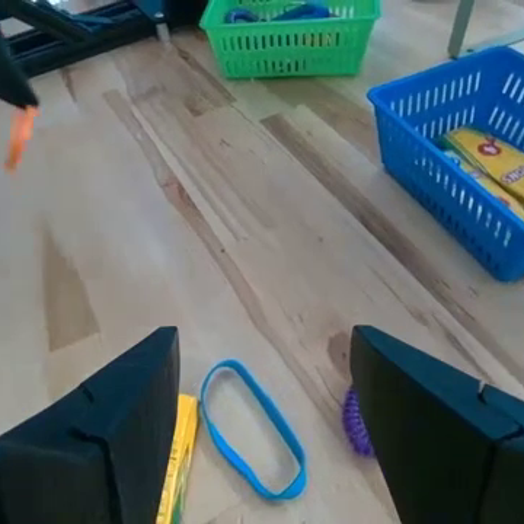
sideways offset of the green plastic basket seen at (296, 48) from fingertips = 4.7 centimeters to the right.
shift to point the gripper at the blue basket seen at (489, 92) = 17.7 centimeters to the right, 5.1 centimeters up.
required vertical end effector shift to the green plastic basket seen at (296, 48), wrist frame = 8.5 centimeters up.
